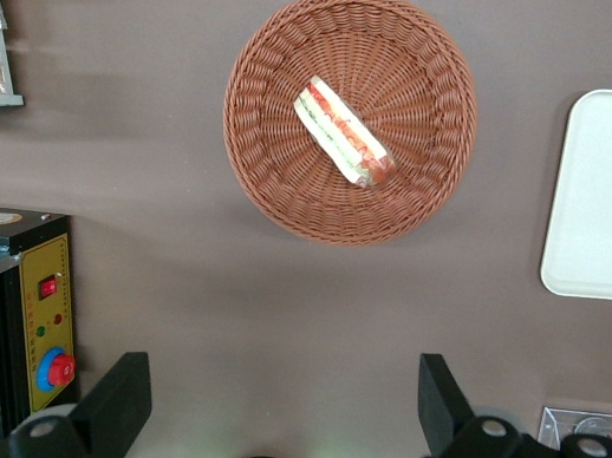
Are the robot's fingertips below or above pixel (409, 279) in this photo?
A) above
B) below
B
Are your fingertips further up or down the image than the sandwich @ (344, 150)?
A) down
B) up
A
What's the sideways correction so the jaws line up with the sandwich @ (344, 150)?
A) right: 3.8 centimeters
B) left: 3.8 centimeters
A
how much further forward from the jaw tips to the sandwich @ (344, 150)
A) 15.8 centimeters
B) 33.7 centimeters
B
